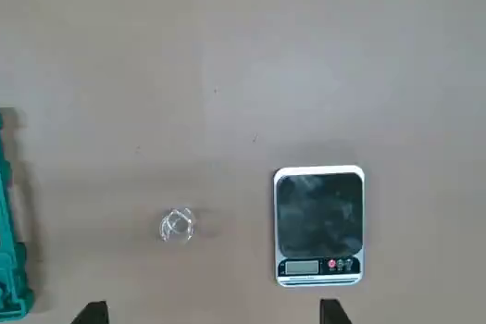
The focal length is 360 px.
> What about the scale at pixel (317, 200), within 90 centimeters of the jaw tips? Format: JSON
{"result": true}
